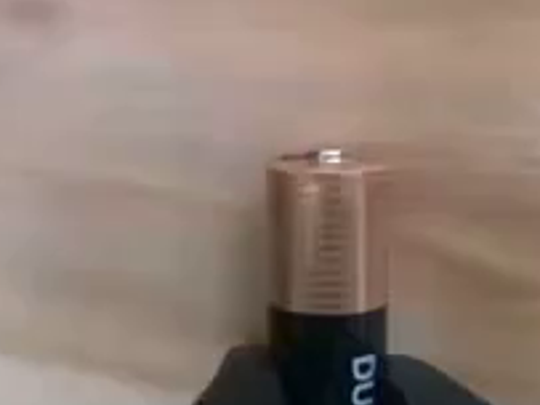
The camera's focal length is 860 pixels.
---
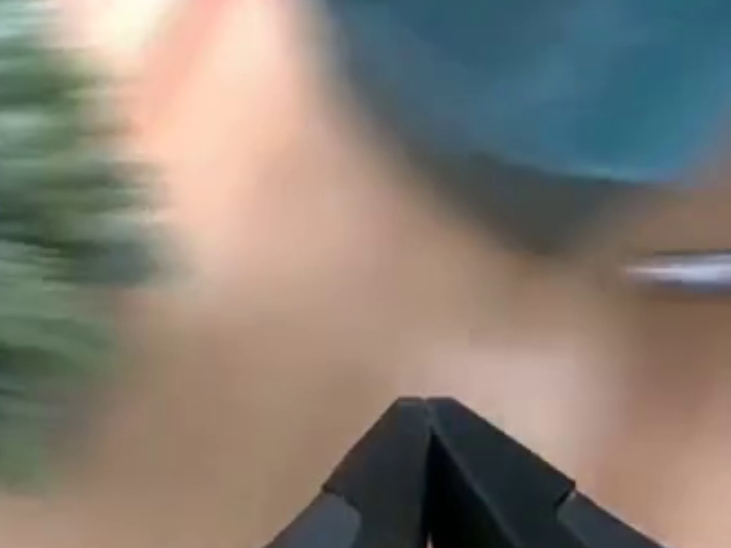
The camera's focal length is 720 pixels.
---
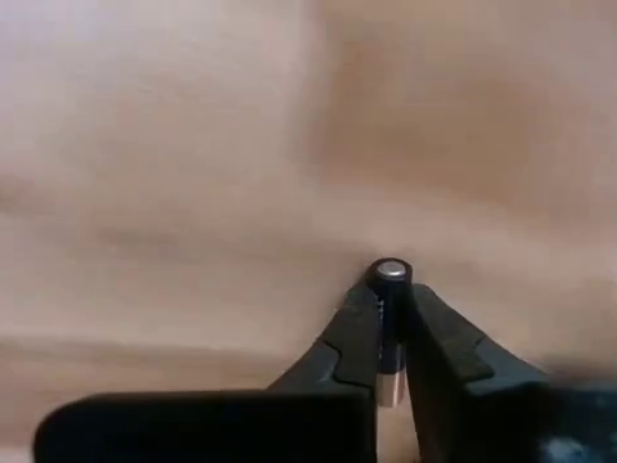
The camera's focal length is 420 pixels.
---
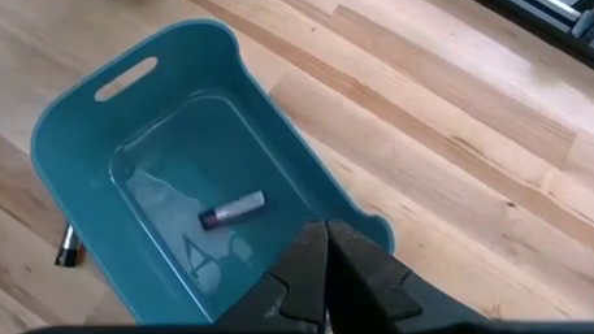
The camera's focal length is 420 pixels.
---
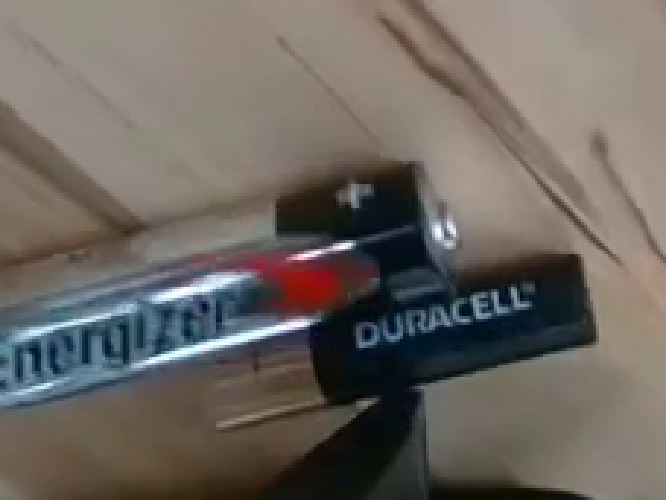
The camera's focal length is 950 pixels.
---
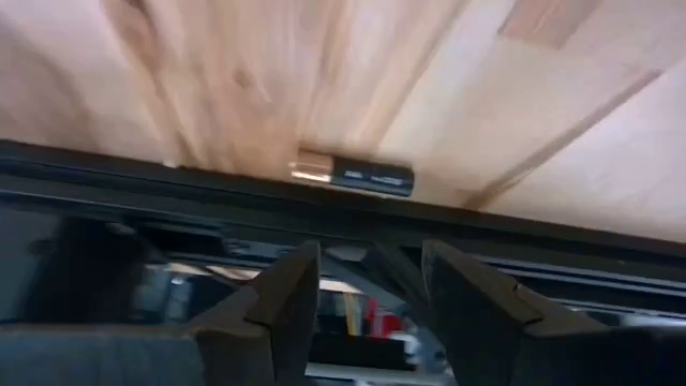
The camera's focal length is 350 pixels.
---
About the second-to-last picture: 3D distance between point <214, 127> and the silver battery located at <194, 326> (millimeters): 21
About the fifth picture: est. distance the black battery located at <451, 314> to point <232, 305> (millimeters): 23
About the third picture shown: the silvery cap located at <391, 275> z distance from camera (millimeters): 103
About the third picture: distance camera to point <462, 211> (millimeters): 102
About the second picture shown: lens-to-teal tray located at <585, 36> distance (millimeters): 271
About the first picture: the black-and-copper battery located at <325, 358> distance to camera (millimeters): 94
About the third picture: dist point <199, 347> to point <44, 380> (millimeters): 44
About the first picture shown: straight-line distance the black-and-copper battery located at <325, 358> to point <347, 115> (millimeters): 28
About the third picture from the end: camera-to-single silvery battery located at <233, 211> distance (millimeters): 322
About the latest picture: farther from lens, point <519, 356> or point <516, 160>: point <516, 160>
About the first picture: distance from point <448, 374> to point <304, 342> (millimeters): 21
